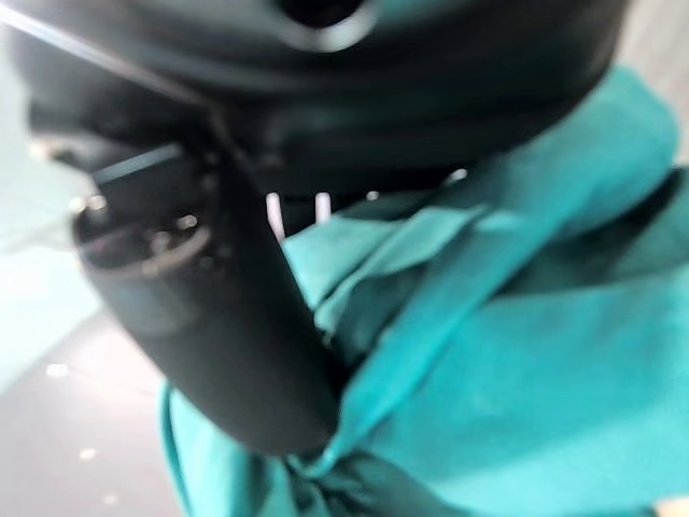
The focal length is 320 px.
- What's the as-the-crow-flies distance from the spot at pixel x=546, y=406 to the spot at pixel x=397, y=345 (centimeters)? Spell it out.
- four centimetres
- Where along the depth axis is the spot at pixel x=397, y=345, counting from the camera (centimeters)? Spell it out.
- seven centimetres
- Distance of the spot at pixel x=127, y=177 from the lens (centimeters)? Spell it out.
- five centimetres
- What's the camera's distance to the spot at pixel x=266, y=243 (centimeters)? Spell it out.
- six centimetres
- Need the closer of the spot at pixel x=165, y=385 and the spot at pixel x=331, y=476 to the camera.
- the spot at pixel x=331, y=476
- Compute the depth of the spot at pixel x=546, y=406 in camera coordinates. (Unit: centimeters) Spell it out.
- eight centimetres
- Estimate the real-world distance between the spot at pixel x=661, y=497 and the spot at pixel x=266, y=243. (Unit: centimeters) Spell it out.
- ten centimetres
